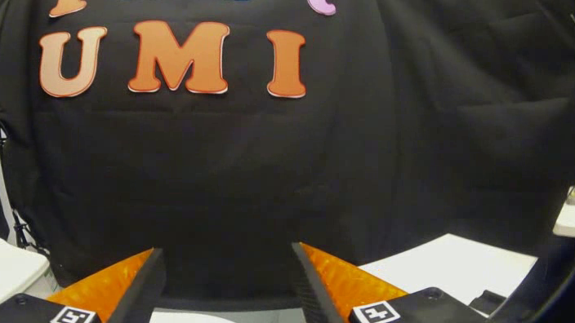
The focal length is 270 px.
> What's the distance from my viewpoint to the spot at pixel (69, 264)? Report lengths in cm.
97.5 cm
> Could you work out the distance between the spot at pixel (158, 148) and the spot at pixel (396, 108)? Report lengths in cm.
113.8 cm
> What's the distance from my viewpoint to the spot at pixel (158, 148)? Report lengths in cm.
92.1 cm
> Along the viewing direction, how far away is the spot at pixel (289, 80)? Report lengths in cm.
104.6 cm
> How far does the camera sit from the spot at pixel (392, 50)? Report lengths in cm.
121.7 cm
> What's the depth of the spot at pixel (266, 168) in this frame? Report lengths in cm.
107.0 cm
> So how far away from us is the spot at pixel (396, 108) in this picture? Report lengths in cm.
127.5 cm
